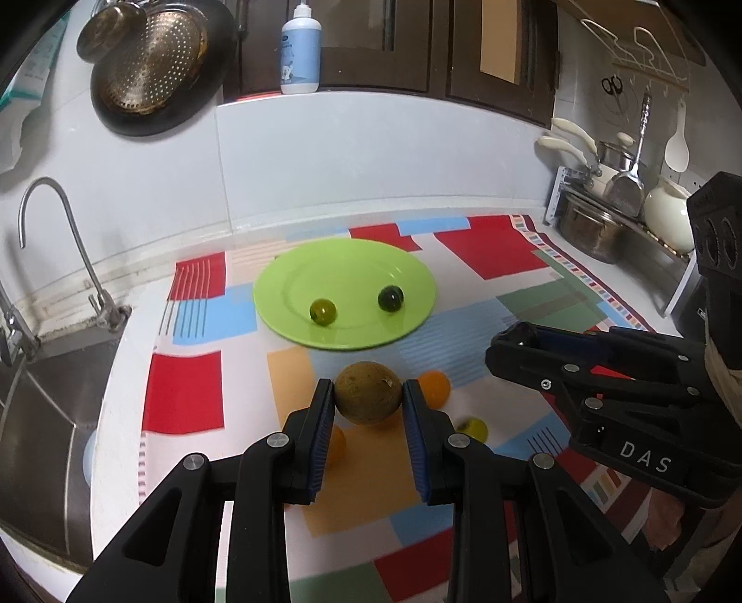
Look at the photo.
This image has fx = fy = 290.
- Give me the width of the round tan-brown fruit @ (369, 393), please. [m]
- roughly 0.028 meters
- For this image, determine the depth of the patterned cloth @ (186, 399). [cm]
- Around 21.9 centimeters.
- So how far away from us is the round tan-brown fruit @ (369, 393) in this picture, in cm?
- That's 10.9 centimeters.
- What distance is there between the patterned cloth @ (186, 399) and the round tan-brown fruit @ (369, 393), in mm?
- They're about 209 millimeters apart.
